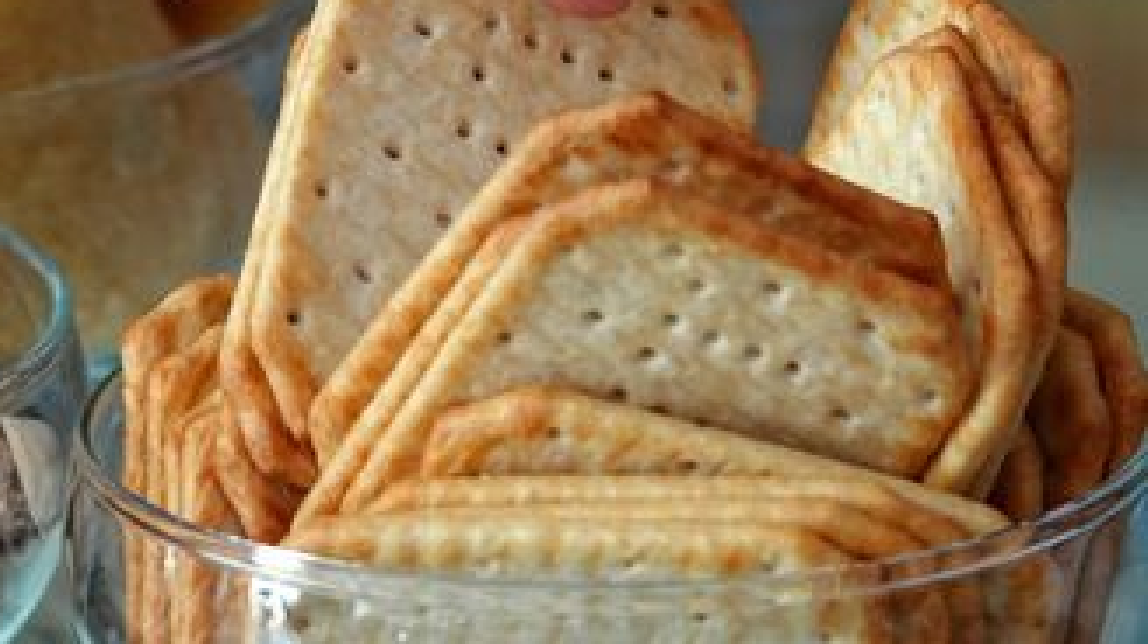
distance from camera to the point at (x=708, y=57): 0.540 metres.
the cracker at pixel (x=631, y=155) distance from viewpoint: 0.499 metres.
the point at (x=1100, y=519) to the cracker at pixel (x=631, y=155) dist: 0.053 metres.
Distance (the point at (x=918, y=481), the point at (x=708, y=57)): 0.058 metres.
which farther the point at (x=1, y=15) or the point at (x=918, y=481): The point at (x=1, y=15).
